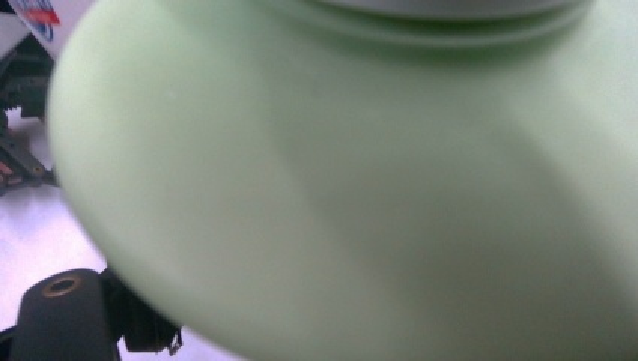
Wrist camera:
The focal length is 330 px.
Taking depth into account, point x=20, y=173 and point x=18, y=227 are 0.051 m apart.
In the real scene, point x=17, y=251 and point x=65, y=238 are separated by 0.035 m, point to point.
Point x=20, y=173 has a depth from the camera of 0.248 m.
How much farther point x=33, y=116 is than point x=17, y=251 from the camera: 0.054 m.
In the depth comparison of point x=77, y=259 and point x=29, y=140, the closer one is point x=77, y=259.
Measured point to point, point x=33, y=116 and point x=77, y=259 are 0.160 m apart.
The z-distance from the camera to point x=65, y=238 is 0.260 m.
